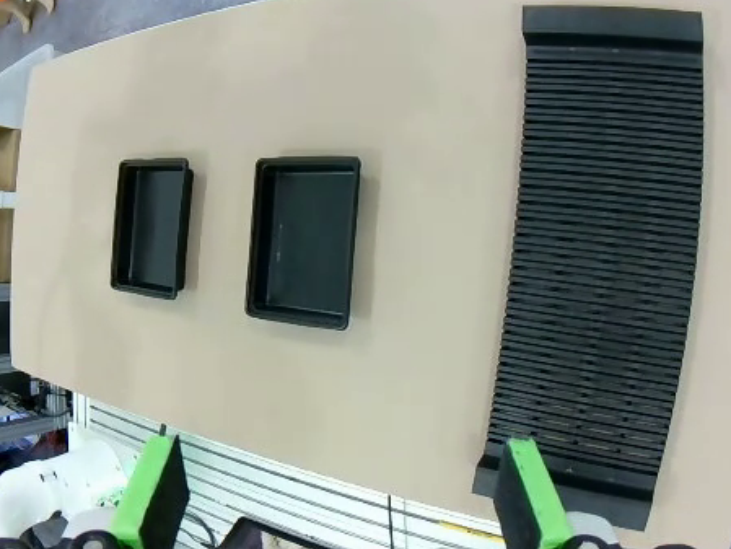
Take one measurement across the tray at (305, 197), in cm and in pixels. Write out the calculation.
Physical size ≈ 18.9 cm
Edge pixels: (296, 323), (309, 159)
Apparent size = √((309 − 296)² + (323 − 159)²) = 165 px
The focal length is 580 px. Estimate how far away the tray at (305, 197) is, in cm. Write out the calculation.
Distance = focal length × physical size ÷ apparent size = 580 × 18.9 ÷ 165 = 66.4 cm
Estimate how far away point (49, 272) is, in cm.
95.4
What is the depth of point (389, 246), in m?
0.632
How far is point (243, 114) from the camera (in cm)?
72.5
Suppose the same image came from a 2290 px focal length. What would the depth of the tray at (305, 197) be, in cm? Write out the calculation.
Distance = focal length × physical size ÷ apparent size = 2290 × 18.9 ÷ 165 = 262.3 cm
